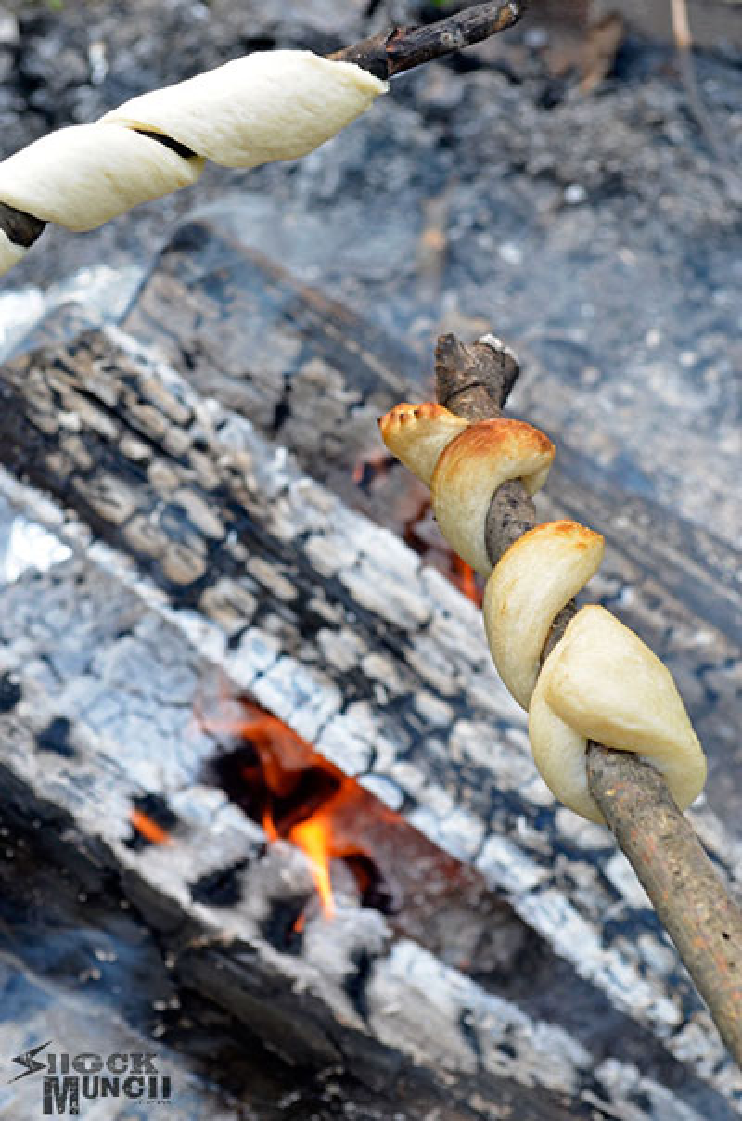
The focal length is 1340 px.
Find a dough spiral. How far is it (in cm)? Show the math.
Position in the image: (529, 604)
Endpoints: (429, 403), (681, 808)
Apparent size = sqrt((681 - 429)^2 + (808 - 403)^2) = 477 px
True size: about 15.0 cm
Depth = focal length * true size / apparent size = 1340 * 15.0 / 477 = 42.1 cm
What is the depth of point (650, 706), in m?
0.391
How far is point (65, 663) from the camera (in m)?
0.597
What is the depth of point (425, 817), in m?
0.592
